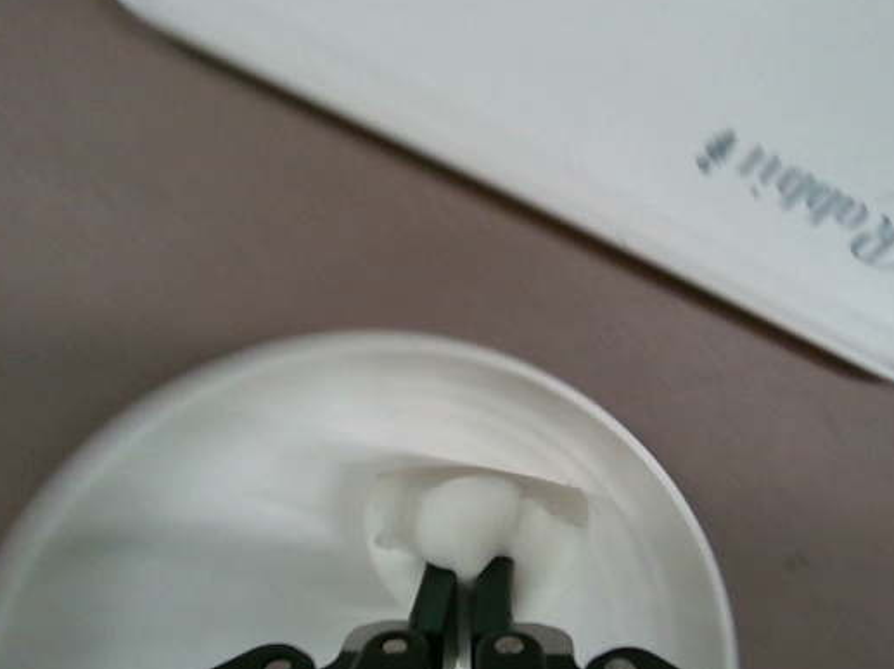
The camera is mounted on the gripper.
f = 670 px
Before I do anything, I need to know how wide the bun is. Tell me briefly.
2.6 centimeters wide.

What depth would a depth sensor at the camera report for the bun? Answer in a sentence.
It's about 16.8 centimeters away.

